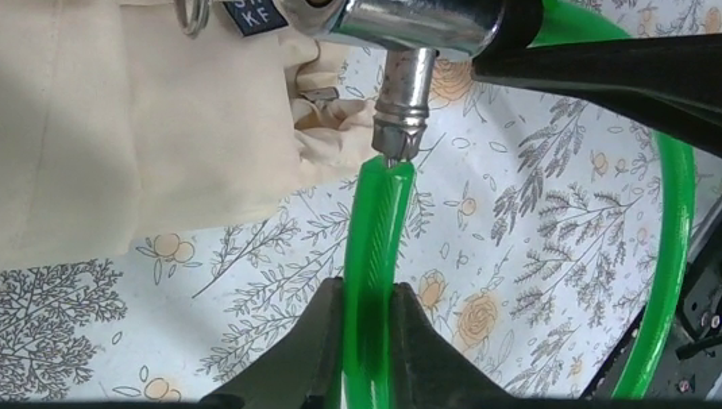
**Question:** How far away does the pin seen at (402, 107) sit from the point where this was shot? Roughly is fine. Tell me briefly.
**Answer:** About 11 cm.

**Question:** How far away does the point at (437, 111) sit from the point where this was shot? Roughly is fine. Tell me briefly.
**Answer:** About 28 cm.

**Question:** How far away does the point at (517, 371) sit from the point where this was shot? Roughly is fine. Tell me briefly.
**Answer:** About 34 cm.

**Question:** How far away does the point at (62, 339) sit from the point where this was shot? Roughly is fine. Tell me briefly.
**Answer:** About 22 cm.

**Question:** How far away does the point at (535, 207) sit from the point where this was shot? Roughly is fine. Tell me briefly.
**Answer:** About 32 cm.

